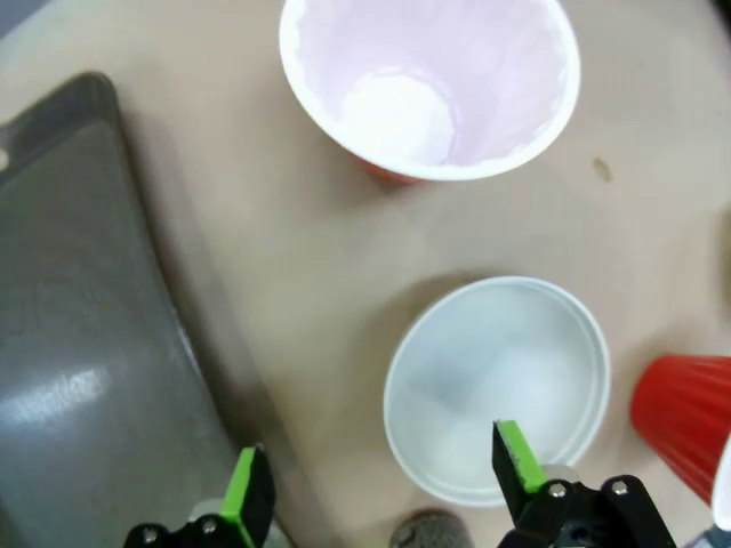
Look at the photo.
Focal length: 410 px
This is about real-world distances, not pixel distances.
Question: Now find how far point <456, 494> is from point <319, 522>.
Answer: Approx. 8.5 cm.

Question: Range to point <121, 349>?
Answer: Approx. 19.8 cm.

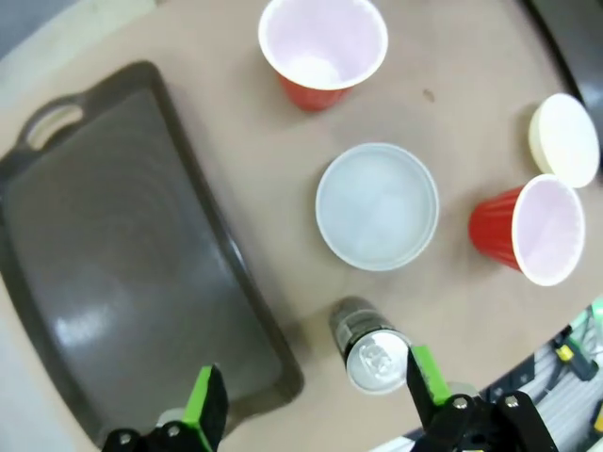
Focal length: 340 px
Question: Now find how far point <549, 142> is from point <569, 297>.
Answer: Approx. 26.2 cm.

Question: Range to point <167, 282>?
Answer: Approx. 31.6 cm.

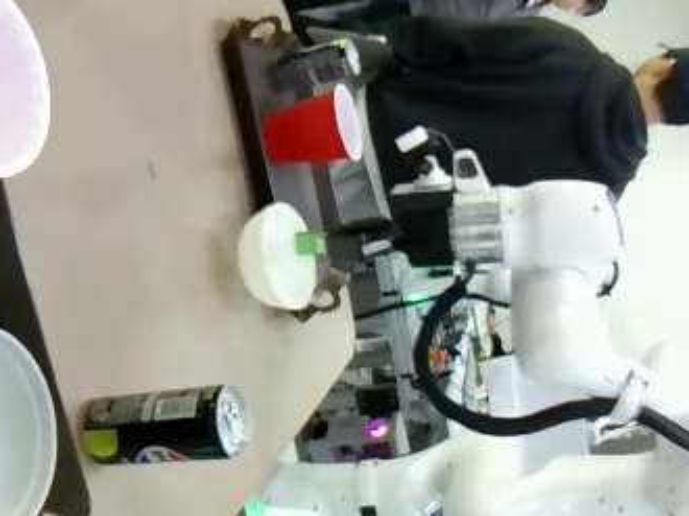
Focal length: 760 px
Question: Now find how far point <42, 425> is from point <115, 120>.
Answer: Approx. 33.3 cm.

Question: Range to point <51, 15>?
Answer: Approx. 57.3 cm.

